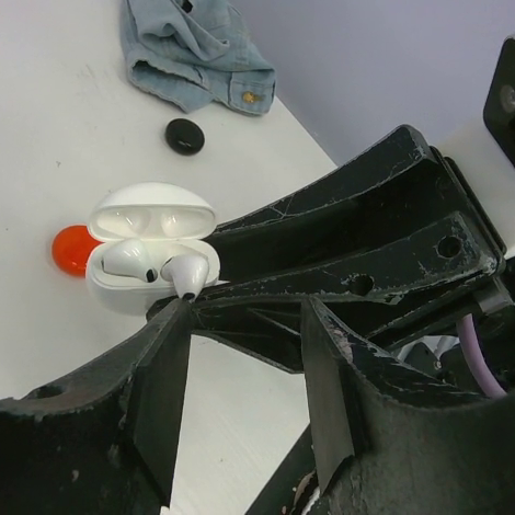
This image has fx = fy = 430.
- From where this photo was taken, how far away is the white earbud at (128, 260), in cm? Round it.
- approximately 15cm
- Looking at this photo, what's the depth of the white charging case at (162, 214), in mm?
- approximately 151mm
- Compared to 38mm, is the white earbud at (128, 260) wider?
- no
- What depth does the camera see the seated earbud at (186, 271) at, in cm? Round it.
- approximately 15cm
